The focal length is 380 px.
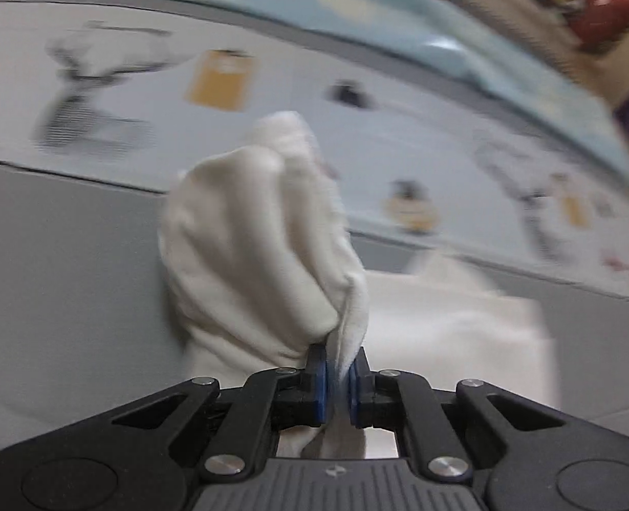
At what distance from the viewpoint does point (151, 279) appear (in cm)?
28.3

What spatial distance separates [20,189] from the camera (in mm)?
268

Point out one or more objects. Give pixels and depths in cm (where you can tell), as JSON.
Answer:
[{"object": "grey bed sheet", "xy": [42, 279], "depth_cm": 24.6}, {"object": "white garment", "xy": [258, 247]}]

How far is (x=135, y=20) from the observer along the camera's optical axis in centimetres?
42.6

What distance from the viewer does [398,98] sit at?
1.756 feet

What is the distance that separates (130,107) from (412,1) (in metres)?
0.63

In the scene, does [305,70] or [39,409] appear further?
[305,70]

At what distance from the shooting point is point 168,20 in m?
0.45

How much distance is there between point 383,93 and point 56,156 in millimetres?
442

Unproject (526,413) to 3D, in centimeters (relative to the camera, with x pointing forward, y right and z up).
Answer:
(7.5, 4.9, -3.7)

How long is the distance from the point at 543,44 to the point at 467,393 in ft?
5.42

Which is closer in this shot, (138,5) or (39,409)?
(39,409)

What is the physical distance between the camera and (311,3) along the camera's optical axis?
0.56m

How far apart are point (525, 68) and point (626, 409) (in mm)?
837

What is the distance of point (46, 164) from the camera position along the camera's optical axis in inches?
11.37

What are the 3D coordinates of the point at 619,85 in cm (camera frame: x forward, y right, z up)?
(112.0, 127.5, 74.1)

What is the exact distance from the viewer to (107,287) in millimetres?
266

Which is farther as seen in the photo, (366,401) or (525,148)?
(525,148)
